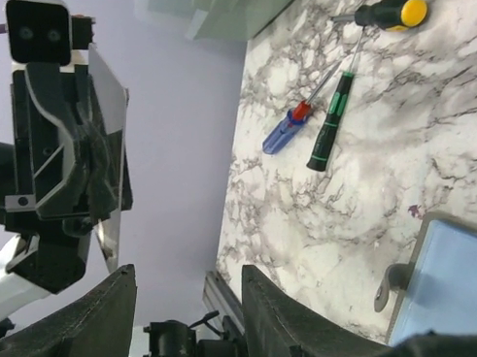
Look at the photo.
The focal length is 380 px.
### How far ahead of the fingertips is the screwdriver at (x=398, y=12), measured along the gripper's pointing direction in millimeters? Leave out the unit.
210

### Where does the screwdriver at (x=398, y=12) sit, left or right, with respect to the gripper?
right

